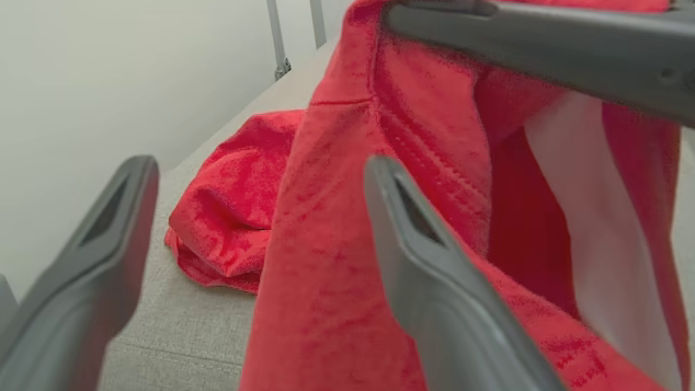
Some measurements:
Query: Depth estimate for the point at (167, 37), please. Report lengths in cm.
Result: Maybe 99.1 cm.
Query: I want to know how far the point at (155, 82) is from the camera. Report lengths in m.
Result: Somewhere near 0.966 m.
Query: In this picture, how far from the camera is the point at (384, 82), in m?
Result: Roughly 0.149 m.
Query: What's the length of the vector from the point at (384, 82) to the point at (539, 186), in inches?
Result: approx 2.3 in
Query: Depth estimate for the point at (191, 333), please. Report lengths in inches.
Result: Somewhere near 14.9 in.
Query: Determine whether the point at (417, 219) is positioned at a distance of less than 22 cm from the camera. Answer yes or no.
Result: Yes.
